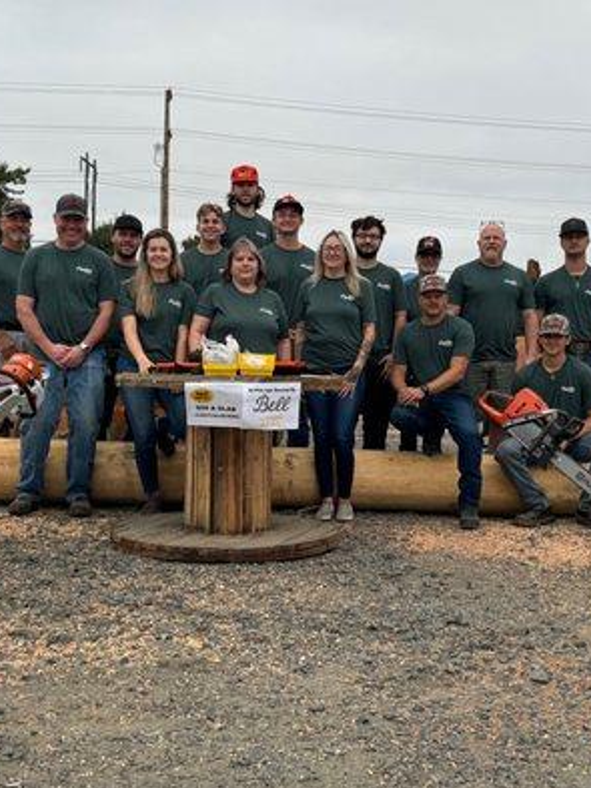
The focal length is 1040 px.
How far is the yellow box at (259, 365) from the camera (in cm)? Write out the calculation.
Opposite edges: (238, 364), (276, 364)
Real size ≈ 21.2 cm
Apparent size = 276 - 238 = 38 px
Depth = focal length × real size / apparent size = 1040 × 21.2 / 38 = 580.2 cm
